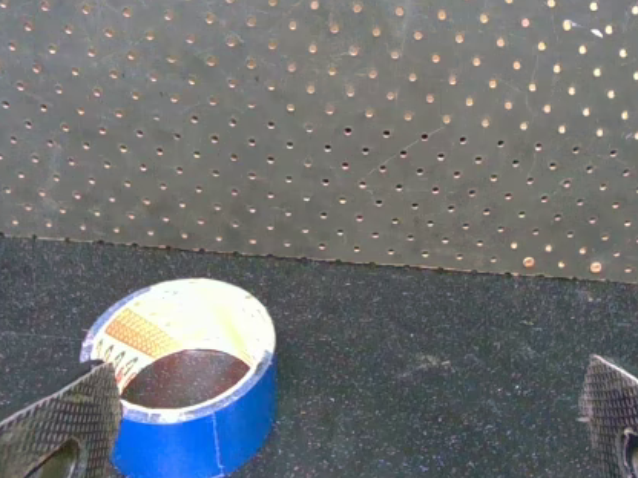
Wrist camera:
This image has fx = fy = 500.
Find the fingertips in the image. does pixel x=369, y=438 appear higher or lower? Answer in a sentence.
In the image, pixel x=369, y=438 appears lower than the fingertips.
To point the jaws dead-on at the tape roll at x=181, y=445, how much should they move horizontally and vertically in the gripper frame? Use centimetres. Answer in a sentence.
In the end effector's frame, pointing the fingers straight at the tape roll at x=181, y=445 calls for a shift of 7.3 cm left and 11.2 cm down.
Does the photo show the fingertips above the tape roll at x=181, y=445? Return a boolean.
True.
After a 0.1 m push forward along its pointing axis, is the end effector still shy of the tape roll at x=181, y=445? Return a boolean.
false
